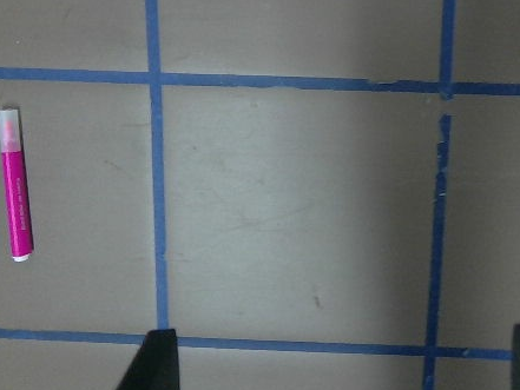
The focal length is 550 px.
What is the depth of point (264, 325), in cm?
49.6
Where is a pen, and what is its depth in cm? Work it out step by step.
Location: (14, 172)
Edge pixels: (7, 110), (23, 260)
Apparent span = sqrt((23 - 7)^2 + (260 - 110)^2) = 151 px
Real span ≈ 13.2 cm
Distance from the camera = focal length * real span / apparent span = 550 * 13.2 / 151 = 48.1 cm
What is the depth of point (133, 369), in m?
0.124
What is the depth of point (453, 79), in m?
0.449
